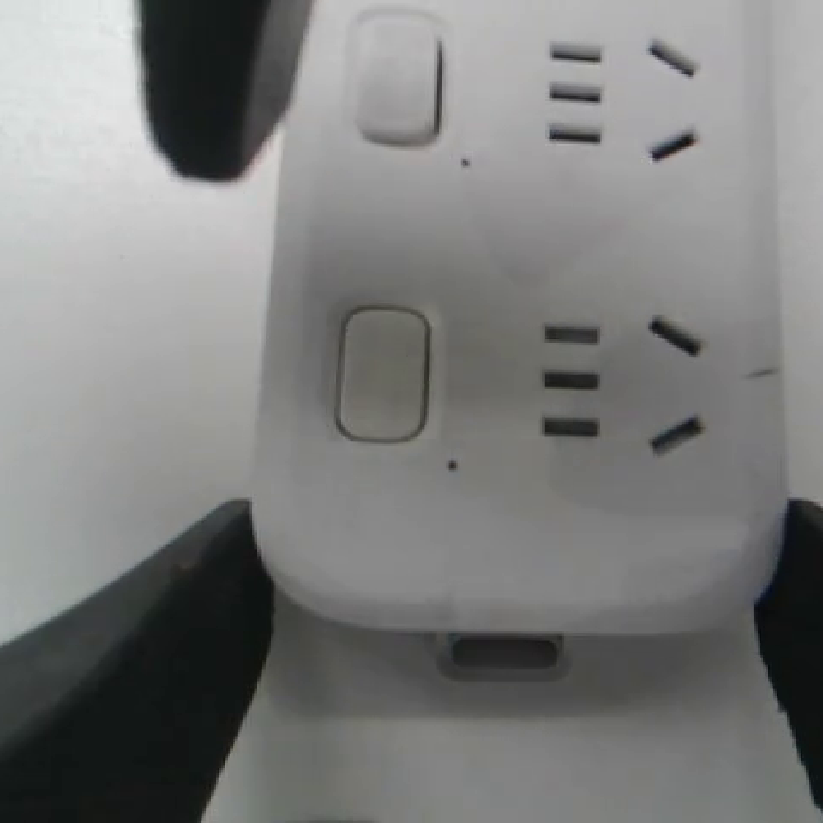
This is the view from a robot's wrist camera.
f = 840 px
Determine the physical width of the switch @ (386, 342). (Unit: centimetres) 1
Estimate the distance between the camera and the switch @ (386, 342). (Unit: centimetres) 11
